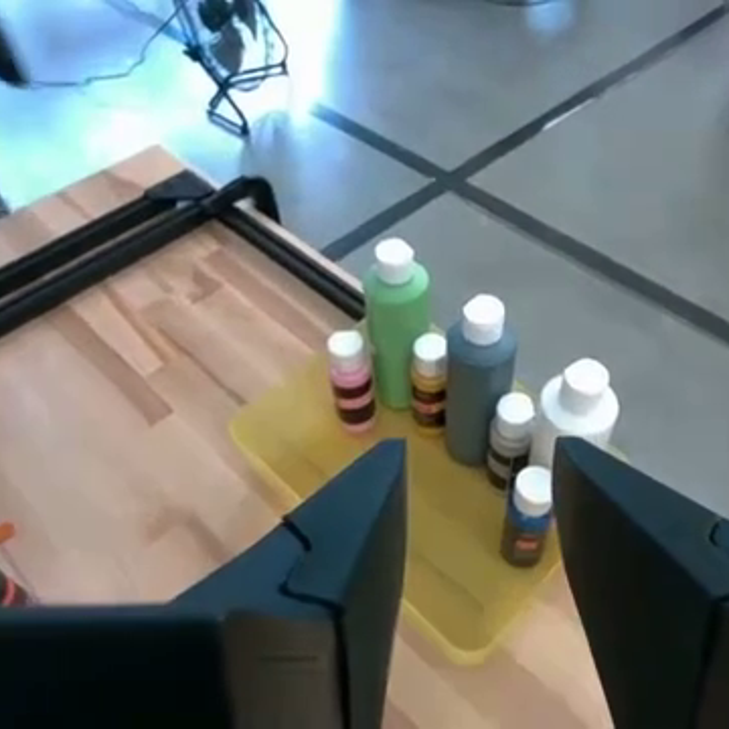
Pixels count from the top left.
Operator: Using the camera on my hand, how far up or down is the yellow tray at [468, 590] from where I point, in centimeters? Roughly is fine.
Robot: Down: 27 centimetres.
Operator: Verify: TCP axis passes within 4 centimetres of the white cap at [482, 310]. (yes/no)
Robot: No.
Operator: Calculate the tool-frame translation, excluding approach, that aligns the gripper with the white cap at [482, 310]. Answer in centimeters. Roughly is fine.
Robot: Right: 2 centimetres; down: 7 centimetres.
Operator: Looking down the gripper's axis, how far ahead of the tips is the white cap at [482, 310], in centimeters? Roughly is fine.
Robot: 32 centimetres.
